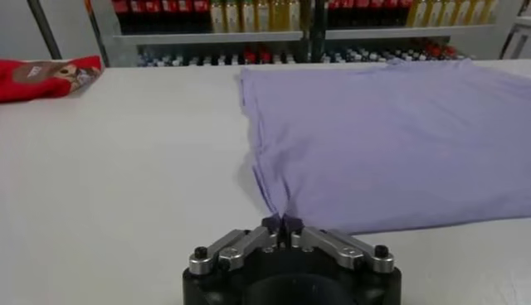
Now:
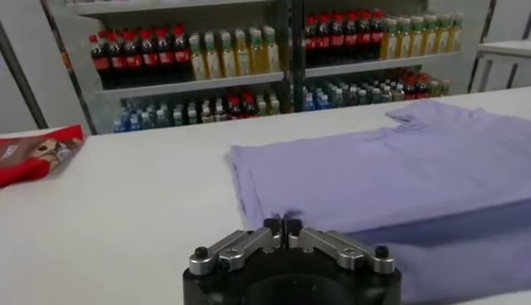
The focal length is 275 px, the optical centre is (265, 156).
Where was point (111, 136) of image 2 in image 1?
[129, 69]
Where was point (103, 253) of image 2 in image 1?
[117, 157]
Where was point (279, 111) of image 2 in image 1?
hidden
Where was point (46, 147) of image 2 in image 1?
[67, 71]
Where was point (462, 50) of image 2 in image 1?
[497, 24]
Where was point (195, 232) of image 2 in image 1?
[200, 149]
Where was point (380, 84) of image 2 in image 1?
[402, 54]
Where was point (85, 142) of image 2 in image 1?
[104, 72]
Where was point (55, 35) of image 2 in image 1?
out of view
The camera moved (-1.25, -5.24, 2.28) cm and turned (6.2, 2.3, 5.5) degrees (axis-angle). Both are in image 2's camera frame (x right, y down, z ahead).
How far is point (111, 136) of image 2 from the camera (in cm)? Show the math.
In image 1: (129, 69)
Lens distortion: small
Corrected for the turn = (129, 69) rotated by (-6.2, -2.3, -5.5) degrees = (112, 113)
Shift in y = 113 - 136 = -23 px
Pixels from centre = 113 - 156 = -43 px
Depth = (focal length · move down - pixels from centre · move ahead) / shift = (275 · (-5.24) - (-43) · 2.28) / (-23) = (-1441 - (-98.04)) / (-23) = -1342.96 / (-23) = 58.4 cm
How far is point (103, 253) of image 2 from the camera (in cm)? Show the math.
In image 1: (117, 157)
Lens distortion: small
Corrected for the turn = (117, 157) rotated by (-6.2, -2.3, -5.5) degrees = (103, 202)
Shift in y = 202 - 253 = -51 px
Pixels from centre = 202 - 156 = 46 px
Depth = (focal length · move down - pixels from centre · move ahead) / shift = (275 · (-5.24) - 46 · 2.28) / (-51) = (-1441 - 104.88) / (-51) = -1545.88 / (-51) = 30.3 cm
